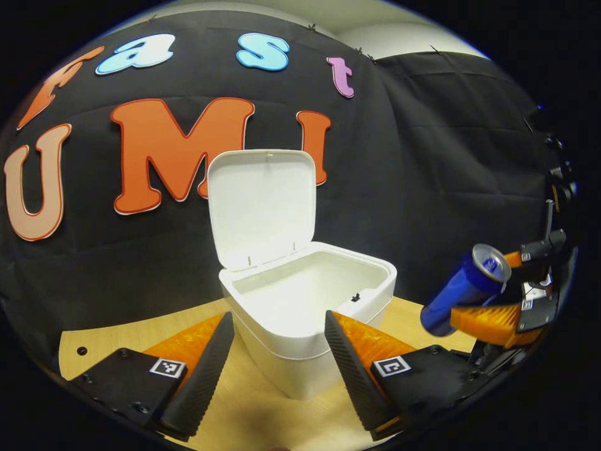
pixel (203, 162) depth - 41.8 centimeters
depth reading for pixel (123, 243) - 33.2 centimeters
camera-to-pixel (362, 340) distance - 9.5 centimeters
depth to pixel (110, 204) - 29.1 centimeters
